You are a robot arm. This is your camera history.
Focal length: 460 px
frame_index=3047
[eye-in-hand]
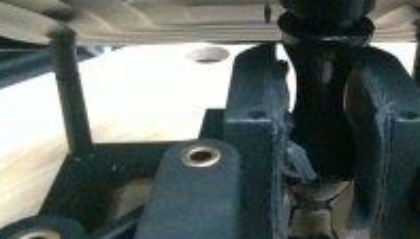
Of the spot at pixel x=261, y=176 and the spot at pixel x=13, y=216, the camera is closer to the spot at pixel x=261, y=176.
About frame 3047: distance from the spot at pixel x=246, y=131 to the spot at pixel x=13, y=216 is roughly 28.4 cm
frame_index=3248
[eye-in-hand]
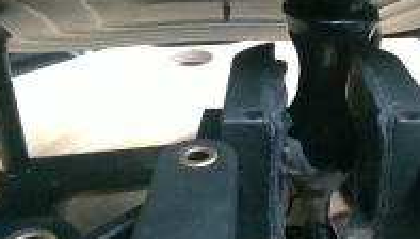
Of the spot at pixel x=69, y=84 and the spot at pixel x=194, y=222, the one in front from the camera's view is the spot at pixel x=194, y=222.
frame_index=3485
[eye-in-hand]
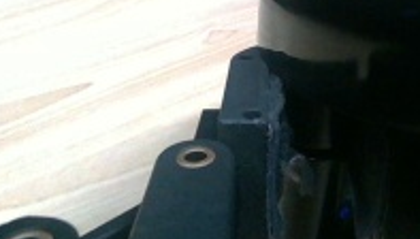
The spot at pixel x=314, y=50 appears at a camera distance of 7.7 cm.
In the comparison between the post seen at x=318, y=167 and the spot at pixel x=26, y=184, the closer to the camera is the post seen at x=318, y=167.
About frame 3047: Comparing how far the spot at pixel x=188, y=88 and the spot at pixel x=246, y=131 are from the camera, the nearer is the spot at pixel x=246, y=131.
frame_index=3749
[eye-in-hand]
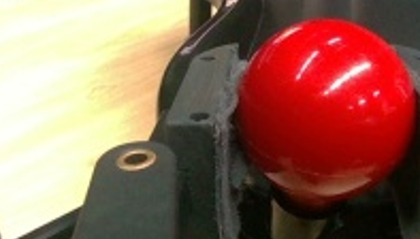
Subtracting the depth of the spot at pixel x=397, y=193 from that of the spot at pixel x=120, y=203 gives -2.2 cm.
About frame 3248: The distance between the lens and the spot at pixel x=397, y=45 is 56.1 cm.
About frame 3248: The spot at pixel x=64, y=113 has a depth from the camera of 42.4 cm.
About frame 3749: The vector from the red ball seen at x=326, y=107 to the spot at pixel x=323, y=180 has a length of 1.3 cm.
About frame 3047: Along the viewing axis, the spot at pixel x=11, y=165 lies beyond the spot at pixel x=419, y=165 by 29.5 cm.
